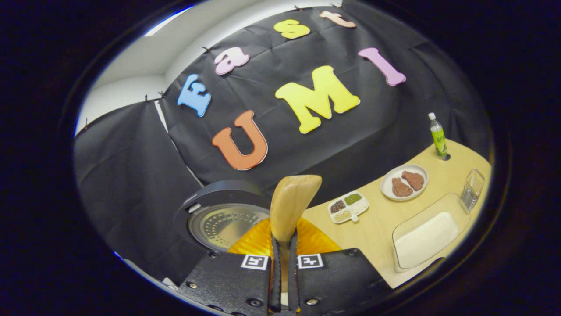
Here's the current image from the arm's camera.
- What's the length of the vector from the spot at pixel (319, 168) to the spot at pixel (164, 119)?
[A] 172.0 cm
[B] 72.9 cm
[C] 47.4 cm
[D] 111.9 cm
- [D] 111.9 cm
- How far are the spot at pixel (193, 96) and the spot at pixel (221, 74) from each other?
[A] 16.9 cm
[B] 24.7 cm
- [B] 24.7 cm
- Which is nearer in depth, the spot at pixel (348, 208) or the spot at pixel (193, 96)?
[A] the spot at pixel (193, 96)
[B] the spot at pixel (348, 208)
- [B] the spot at pixel (348, 208)
- the depth at the spot at pixel (164, 119)?
[A] 72.0 cm
[B] 33.8 cm
- [A] 72.0 cm
- Give me the range from the camera to the spot at pixel (221, 74).
[A] 66.6 cm
[B] 280.9 cm
[C] 577.0 cm
[D] 136.7 cm
- [A] 66.6 cm
- Is the spot at pixel (224, 171) at less than 30 cm from the camera?
[A] No
[B] Yes
- [A] No
- Give me the range from the camera to the spot at pixel (319, 168).
[A] 69.6 cm
[B] 151.9 cm
[C] 224.4 cm
[D] 102.8 cm
- [A] 69.6 cm
